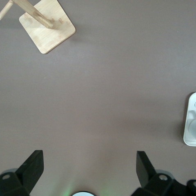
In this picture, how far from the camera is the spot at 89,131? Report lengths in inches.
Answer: 25.8 inches
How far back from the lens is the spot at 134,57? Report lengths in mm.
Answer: 605 millimetres
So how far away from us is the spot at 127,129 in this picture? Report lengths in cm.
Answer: 64.6 centimetres
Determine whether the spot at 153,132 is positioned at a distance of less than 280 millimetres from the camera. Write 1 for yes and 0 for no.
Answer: 0
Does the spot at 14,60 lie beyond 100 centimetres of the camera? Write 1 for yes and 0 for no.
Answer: 0
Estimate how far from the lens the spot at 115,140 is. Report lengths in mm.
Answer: 656 millimetres
